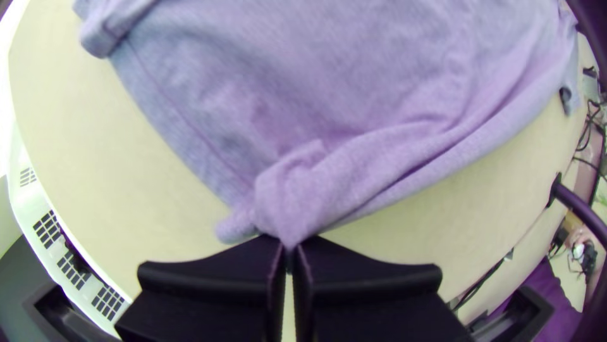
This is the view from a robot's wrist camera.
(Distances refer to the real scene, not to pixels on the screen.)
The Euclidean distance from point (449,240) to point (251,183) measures 0.182 m.
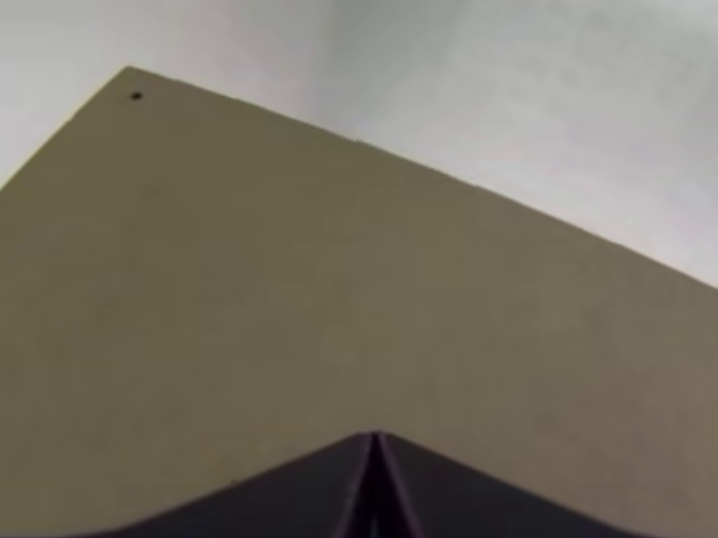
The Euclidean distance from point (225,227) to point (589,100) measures 0.222 m.
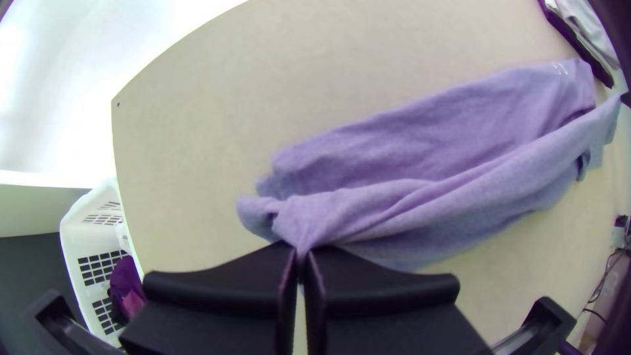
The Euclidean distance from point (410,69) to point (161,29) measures 0.347 m.
